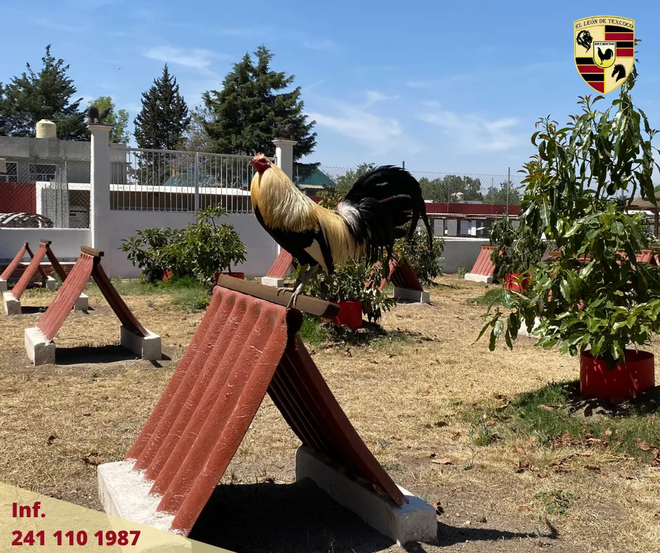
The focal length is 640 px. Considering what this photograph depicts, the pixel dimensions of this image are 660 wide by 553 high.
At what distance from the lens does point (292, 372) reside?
3.23 metres

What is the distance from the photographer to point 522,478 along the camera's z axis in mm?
4250

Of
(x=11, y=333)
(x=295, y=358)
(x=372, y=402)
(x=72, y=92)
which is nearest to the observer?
(x=295, y=358)

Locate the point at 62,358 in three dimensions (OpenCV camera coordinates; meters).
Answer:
(-3.13, 0.97, 7.50)

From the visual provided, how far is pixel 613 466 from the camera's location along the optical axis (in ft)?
14.5

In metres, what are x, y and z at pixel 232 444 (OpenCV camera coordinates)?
(-0.45, 0.77, 2.91)

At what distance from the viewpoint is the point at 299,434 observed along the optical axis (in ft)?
13.6

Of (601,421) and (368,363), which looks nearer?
(601,421)

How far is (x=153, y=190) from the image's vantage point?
15625 mm

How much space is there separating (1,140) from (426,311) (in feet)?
90.3

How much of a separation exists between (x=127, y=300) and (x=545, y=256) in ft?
35.3

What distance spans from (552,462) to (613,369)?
1.24 meters

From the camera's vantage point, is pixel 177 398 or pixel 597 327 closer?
pixel 177 398

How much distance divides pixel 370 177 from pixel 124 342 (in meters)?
4.50

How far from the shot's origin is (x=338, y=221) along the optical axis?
15.4ft

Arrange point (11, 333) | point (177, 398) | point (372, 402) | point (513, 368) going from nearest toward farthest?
point (177, 398), point (372, 402), point (513, 368), point (11, 333)

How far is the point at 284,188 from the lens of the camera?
4230 mm

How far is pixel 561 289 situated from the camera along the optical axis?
5.03 metres

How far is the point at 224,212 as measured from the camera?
41.6 ft

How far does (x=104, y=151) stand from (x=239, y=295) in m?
12.5

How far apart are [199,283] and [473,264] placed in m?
9.77

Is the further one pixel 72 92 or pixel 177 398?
pixel 72 92

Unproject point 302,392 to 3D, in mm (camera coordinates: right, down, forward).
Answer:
(-141, 607, 3336)
